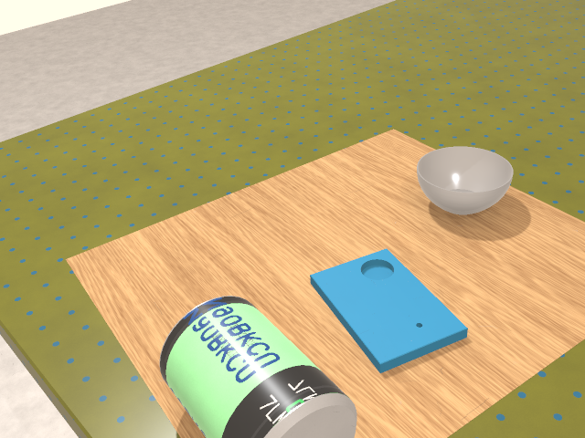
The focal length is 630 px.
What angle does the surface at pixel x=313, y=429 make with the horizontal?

Around 90 deg

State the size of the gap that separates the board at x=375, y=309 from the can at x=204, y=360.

Around 58mm

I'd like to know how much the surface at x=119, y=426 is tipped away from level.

Around 0 deg

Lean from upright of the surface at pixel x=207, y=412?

Around 25 deg

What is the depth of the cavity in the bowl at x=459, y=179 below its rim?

Around 36mm

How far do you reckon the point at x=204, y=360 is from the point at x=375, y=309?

Around 157mm

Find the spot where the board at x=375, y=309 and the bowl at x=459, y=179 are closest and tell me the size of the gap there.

Around 70mm

